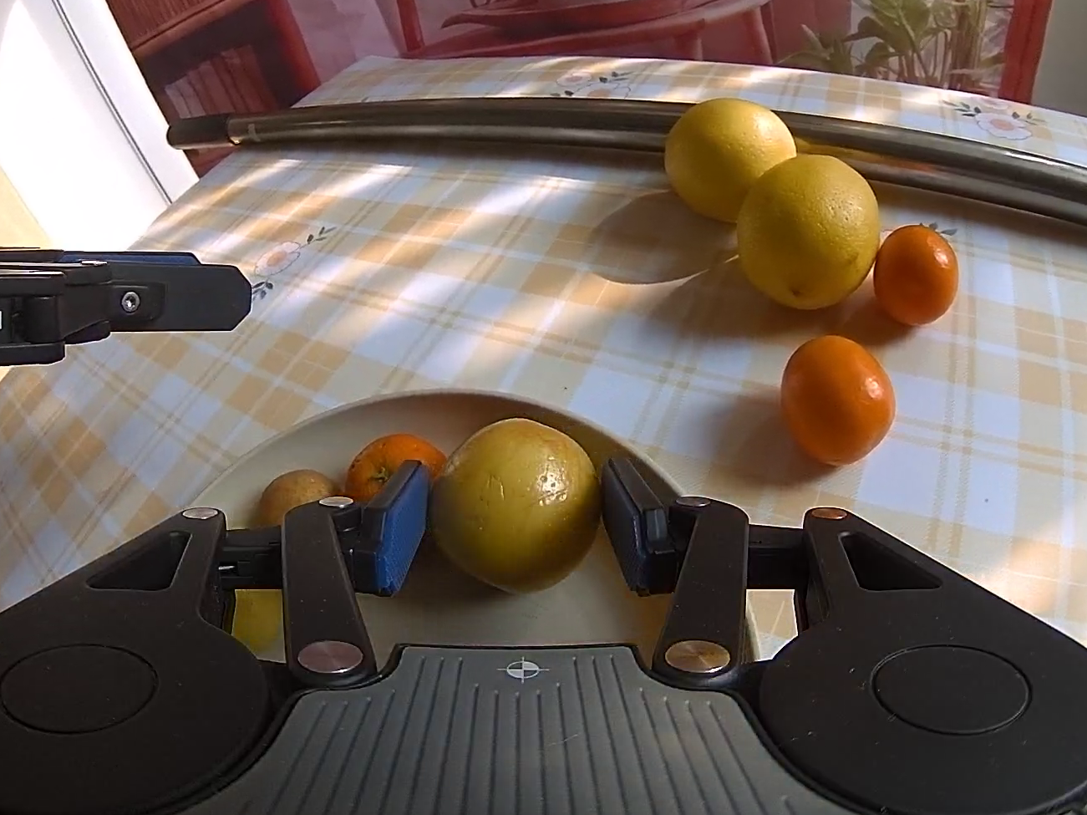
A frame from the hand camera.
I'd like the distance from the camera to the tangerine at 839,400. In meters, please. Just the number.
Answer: 0.161
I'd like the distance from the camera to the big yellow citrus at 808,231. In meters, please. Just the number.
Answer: 0.191
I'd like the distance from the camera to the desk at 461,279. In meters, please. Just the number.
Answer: 0.286
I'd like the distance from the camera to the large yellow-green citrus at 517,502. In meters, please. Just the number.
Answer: 0.120
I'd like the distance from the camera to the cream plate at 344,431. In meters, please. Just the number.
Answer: 0.206
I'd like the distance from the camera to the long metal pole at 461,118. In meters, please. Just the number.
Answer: 0.364
